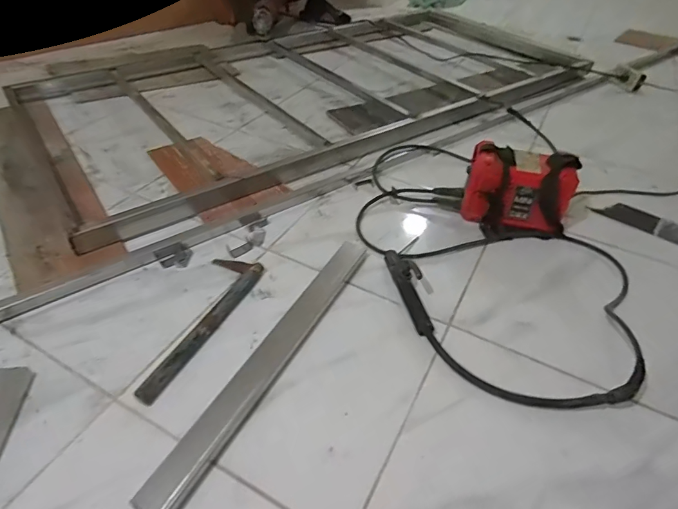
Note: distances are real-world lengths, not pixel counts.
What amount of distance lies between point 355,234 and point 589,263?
49.5 cm

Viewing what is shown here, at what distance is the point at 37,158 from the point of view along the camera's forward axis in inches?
46.87

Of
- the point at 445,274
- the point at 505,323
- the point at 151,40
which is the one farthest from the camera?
the point at 151,40

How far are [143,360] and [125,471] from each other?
18.5cm

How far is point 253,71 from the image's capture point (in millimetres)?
1855

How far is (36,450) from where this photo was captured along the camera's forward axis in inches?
24.24

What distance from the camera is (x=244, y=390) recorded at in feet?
2.241

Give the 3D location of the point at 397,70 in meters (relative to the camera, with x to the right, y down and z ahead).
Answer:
(0.231, -0.725, 1.736)

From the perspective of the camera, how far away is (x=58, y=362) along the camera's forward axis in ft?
2.333

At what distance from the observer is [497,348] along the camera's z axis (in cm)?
76.6

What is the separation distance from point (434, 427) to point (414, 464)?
0.063 m

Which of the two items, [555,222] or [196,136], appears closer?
[555,222]

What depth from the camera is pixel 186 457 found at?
0.603 meters

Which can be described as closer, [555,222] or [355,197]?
[555,222]

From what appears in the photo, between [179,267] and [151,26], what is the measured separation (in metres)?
1.667

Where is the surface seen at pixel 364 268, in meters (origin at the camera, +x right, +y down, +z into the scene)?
(0.051, 0.028, 0.897)

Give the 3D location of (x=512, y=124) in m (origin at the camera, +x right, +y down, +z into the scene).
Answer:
(0.571, -0.429, 1.452)

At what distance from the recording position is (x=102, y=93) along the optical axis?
5.195 ft

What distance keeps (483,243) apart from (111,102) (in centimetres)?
129.1

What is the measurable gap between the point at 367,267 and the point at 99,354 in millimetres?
509

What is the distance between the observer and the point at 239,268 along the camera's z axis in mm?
886

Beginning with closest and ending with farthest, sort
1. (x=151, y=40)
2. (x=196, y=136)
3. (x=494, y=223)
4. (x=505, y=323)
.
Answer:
(x=505, y=323) → (x=494, y=223) → (x=196, y=136) → (x=151, y=40)

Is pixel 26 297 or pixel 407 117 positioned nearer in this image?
pixel 26 297
